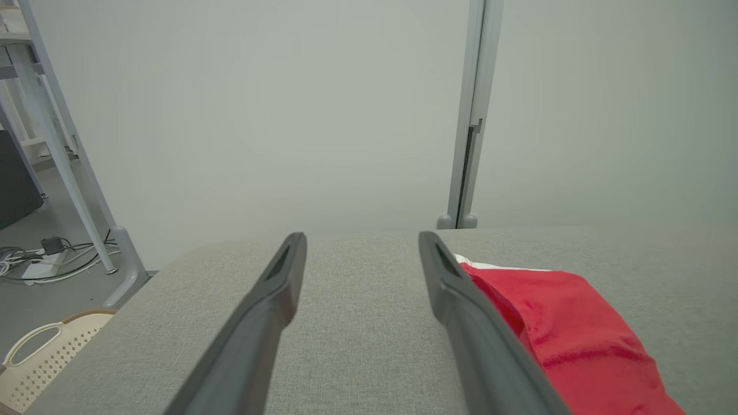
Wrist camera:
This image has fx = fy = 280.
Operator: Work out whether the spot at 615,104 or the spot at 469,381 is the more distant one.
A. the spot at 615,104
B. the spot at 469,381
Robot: A
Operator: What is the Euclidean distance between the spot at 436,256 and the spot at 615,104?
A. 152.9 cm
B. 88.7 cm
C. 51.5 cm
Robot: B
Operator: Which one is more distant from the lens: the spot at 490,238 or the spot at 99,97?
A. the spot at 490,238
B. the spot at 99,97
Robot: B
